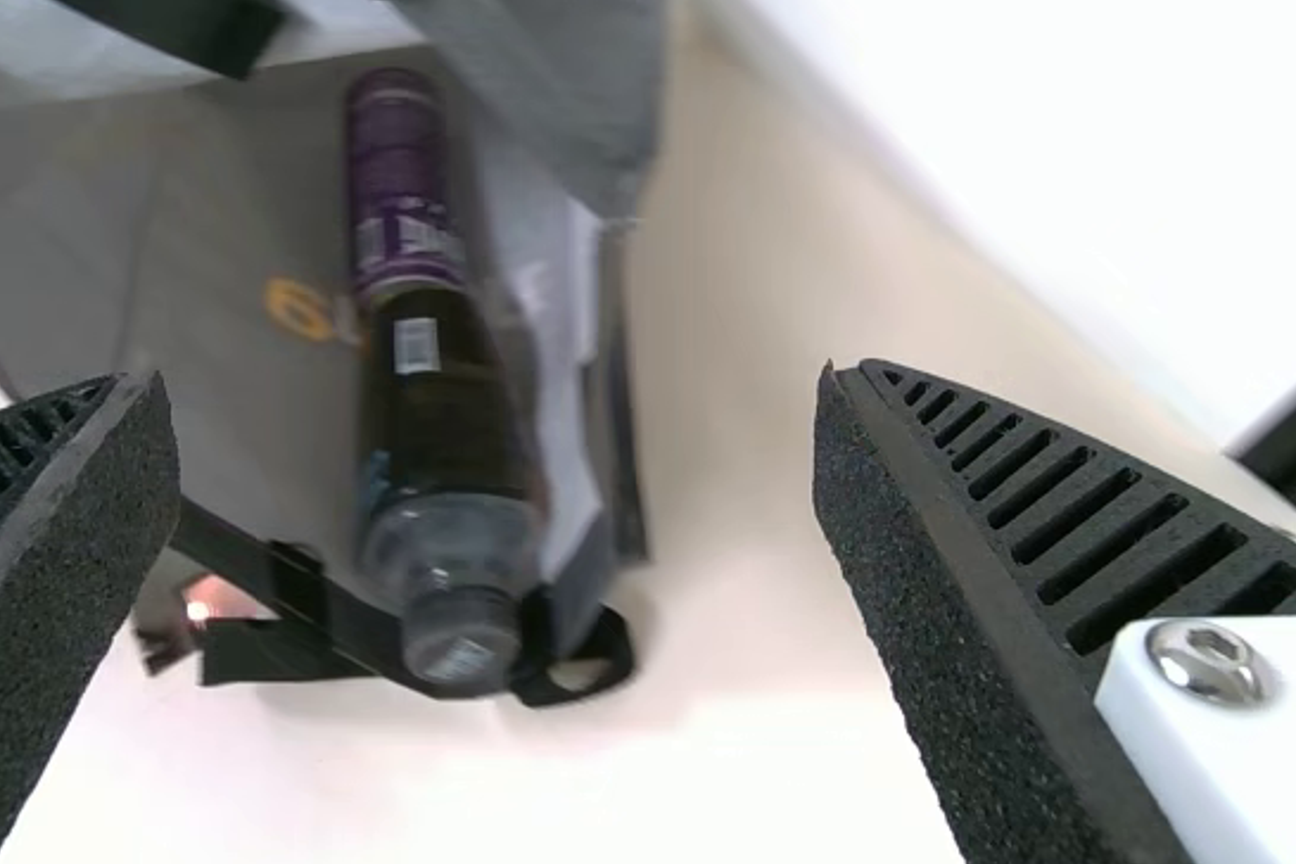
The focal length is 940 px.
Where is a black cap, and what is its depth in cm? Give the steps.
Position in the image: (461, 639)
Edges: (404, 638), (521, 638)
Size in the image = 521 − 404 = 117 px
Physical size ≈ 4.1 cm
Distance = focal length × physical size ÷ size in the image = 940 × 4.1 ÷ 117 = 32.9 cm
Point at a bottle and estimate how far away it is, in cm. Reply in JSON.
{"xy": [447, 528], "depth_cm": 34.7}
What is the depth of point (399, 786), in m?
0.36
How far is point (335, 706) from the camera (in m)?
0.37
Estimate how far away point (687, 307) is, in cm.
47.0
